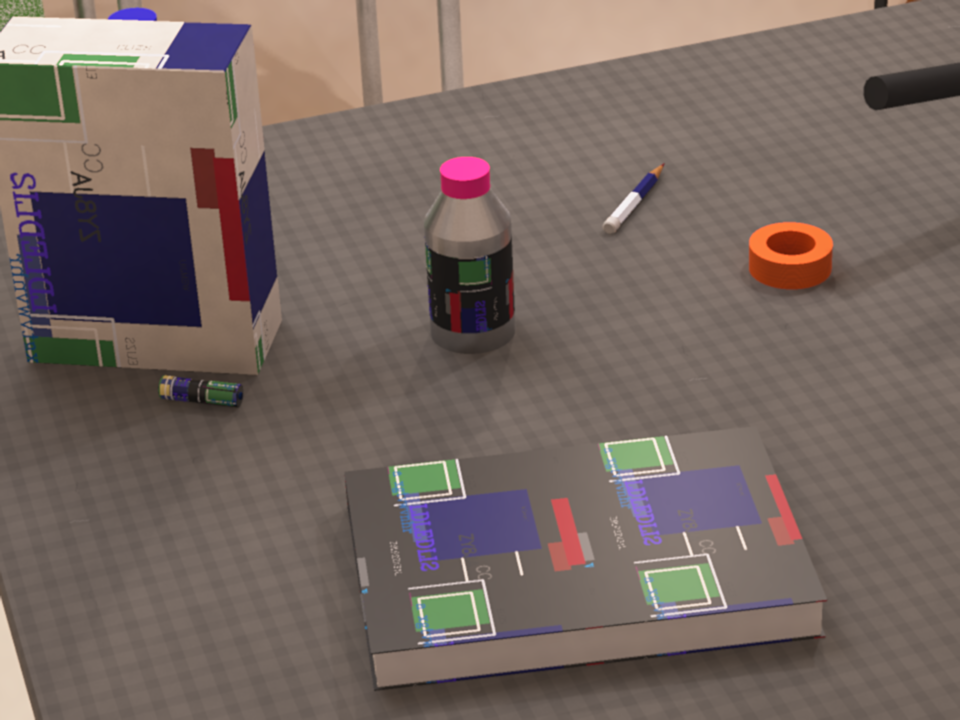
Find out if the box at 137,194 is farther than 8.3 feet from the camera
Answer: No
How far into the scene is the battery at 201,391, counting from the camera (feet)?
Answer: 5 feet
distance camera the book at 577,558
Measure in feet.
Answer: 4 feet
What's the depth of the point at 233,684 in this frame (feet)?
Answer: 4 feet
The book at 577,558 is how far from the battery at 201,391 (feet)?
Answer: 1 foot
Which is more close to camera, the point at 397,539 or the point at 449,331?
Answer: The point at 397,539
